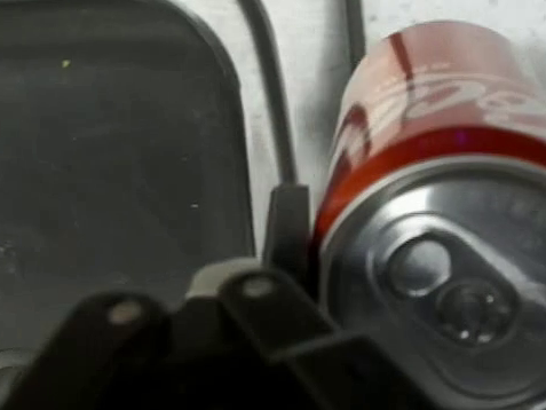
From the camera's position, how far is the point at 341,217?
142 millimetres

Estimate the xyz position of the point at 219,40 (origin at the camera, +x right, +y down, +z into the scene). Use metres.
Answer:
(-0.021, -0.064, 0.323)

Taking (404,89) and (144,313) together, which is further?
(404,89)

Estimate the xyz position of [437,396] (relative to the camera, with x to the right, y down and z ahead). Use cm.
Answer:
(2.9, 3.3, 14.7)

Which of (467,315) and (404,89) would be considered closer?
(467,315)

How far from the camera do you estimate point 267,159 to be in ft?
1.095

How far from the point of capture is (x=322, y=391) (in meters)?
0.095

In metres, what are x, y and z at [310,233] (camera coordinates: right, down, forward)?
(0.007, 0.005, 0.144)

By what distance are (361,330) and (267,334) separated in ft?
0.115

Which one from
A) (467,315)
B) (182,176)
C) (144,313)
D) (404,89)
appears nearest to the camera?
(144,313)

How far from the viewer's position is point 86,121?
369mm

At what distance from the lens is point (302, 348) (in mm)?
104

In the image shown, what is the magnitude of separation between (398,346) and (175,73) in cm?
22.9

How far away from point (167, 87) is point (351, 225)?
228 millimetres

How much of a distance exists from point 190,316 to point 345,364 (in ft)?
0.111

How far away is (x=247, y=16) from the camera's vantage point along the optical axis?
0.315 m

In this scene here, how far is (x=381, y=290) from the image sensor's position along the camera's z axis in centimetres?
14.4

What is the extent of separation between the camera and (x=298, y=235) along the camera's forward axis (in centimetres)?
14.3

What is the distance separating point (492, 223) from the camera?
0.140 metres

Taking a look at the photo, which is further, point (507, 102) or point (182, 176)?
point (182, 176)

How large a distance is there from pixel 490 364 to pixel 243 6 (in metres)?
0.204

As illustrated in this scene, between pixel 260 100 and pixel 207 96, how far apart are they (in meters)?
0.032

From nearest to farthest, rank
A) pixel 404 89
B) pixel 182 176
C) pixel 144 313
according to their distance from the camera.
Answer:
pixel 144 313
pixel 404 89
pixel 182 176
